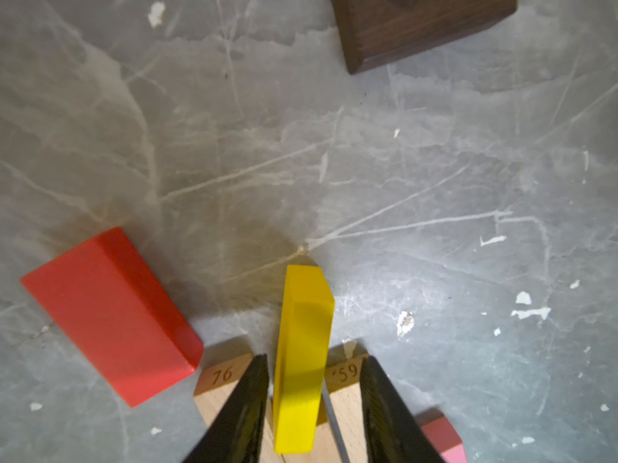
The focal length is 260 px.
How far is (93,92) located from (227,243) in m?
0.07

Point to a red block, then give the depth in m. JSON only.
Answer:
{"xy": [110, 317], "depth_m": 0.095}

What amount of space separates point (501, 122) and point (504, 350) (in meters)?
0.11

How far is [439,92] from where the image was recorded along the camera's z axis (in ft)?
0.34

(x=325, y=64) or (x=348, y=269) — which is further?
(x=348, y=269)

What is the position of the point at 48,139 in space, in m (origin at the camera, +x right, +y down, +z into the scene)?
(-0.092, -0.030, 0.091)

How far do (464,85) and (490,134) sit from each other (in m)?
0.02

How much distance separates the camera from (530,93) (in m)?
0.11

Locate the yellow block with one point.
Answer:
(304, 305)

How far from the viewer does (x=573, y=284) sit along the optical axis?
13.8cm

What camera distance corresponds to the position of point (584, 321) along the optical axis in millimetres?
146

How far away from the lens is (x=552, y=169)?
12.0 cm

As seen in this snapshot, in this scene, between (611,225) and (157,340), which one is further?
(611,225)

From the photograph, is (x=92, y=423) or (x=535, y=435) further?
(x=535, y=435)

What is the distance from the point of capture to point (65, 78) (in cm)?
8.7

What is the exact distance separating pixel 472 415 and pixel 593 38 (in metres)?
0.18

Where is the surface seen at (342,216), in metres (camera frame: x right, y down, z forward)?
(0.014, -0.006, 0.112)

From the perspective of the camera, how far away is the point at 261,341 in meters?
0.12

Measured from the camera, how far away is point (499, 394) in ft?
0.49
